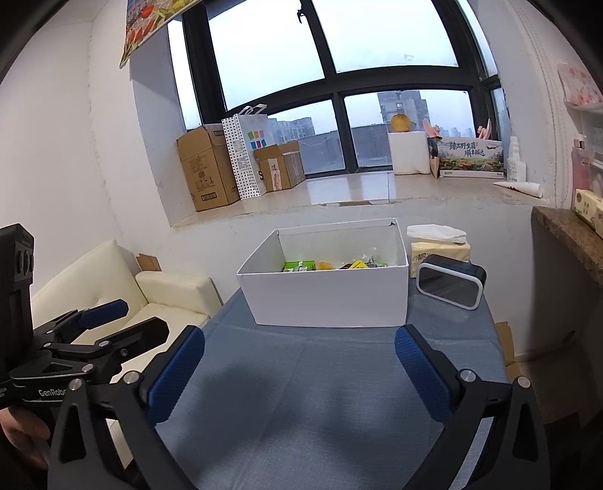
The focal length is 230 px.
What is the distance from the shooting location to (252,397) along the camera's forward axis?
294 millimetres

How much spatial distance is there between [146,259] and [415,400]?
1418mm

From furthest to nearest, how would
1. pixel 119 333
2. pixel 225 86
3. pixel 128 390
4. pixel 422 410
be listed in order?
pixel 225 86 → pixel 422 410 → pixel 119 333 → pixel 128 390

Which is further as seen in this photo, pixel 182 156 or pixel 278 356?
pixel 182 156

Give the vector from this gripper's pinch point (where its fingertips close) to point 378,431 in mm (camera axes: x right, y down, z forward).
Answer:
(97, 169, 82)

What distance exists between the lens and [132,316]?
41.63 inches

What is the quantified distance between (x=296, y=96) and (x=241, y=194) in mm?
585

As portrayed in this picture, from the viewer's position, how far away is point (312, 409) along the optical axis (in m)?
0.263

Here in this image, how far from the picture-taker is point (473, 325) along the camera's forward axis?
297mm

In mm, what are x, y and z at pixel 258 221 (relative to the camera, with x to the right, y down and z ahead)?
(-127, -128, 747)

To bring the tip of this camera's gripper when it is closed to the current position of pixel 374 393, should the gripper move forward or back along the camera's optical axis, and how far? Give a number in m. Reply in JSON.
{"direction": "forward", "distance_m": 0.132}

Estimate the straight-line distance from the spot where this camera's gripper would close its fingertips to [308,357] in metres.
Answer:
0.248

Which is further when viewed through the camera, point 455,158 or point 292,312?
point 455,158

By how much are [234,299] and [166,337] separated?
414 mm

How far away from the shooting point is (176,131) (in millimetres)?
904

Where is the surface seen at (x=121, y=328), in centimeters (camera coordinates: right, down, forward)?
(-95.2, 36.5, 94.8)

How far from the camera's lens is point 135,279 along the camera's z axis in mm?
1158

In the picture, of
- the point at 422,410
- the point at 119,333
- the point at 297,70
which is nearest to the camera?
the point at 119,333

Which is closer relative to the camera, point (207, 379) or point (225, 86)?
point (207, 379)

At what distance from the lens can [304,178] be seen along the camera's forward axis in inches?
44.93

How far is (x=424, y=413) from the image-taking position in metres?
0.211

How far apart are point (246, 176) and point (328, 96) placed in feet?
1.881

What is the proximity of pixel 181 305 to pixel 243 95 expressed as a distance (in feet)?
3.950

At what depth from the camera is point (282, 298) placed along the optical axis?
388 millimetres

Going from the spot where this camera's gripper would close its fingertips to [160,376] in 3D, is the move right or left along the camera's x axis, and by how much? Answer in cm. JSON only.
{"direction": "left", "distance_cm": 5.2}

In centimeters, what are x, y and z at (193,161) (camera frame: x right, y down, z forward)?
(-48.1, -46.1, 92.8)

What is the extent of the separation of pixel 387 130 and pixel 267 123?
614mm
